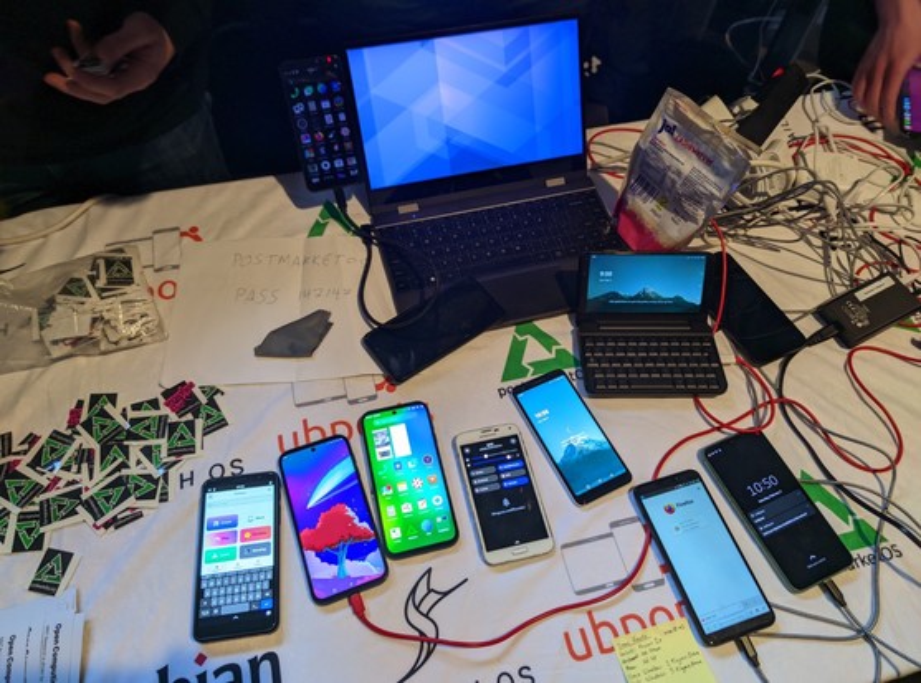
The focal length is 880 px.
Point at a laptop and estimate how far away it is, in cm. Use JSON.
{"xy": [478, 164], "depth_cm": 97.2}
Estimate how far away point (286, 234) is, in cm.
100.1
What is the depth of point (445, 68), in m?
0.920
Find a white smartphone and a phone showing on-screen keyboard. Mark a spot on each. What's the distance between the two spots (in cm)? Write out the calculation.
White smartphone: at (503, 495), depth ≈ 81.8 cm
Phone showing on-screen keyboard: at (237, 558), depth ≈ 78.2 cm
Offset in the image plane ≈ 24.4 cm
Depth offset = 81.8 - 78.2 = 3.6 cm
Total distance = sqrt(offset in the image plane^2 + depth offset^2) = sqrt(24.4^2 + 3.6^2) = 24.7 cm
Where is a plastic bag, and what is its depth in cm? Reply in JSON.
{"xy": [678, 176], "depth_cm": 88.2}
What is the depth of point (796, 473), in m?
0.841
